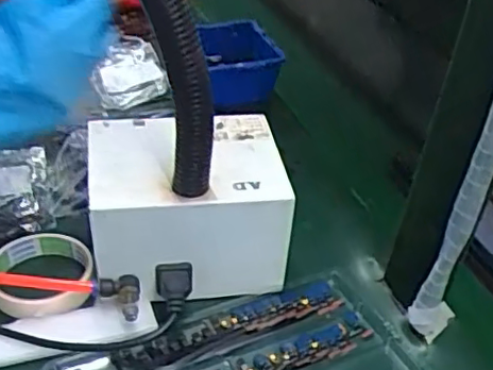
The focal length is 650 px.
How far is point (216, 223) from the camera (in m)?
0.501
